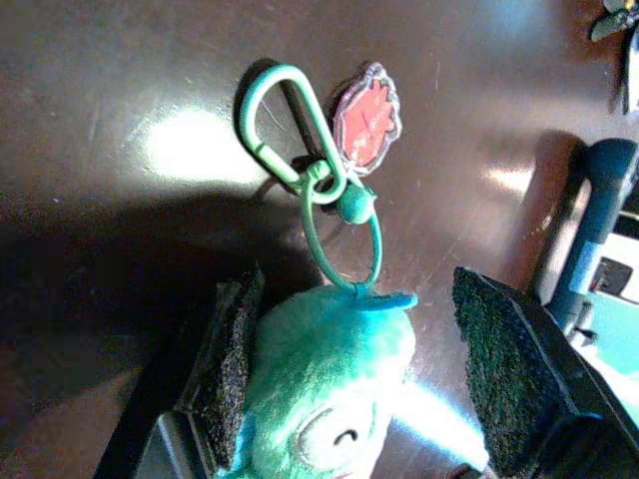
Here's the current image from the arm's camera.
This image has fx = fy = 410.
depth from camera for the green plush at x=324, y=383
8.8 cm
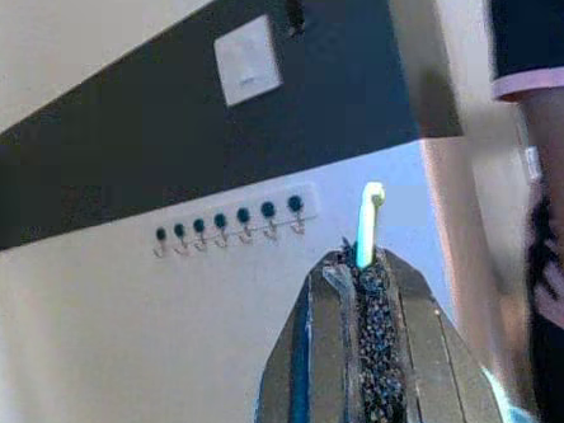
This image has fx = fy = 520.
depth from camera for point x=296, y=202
54.6 cm
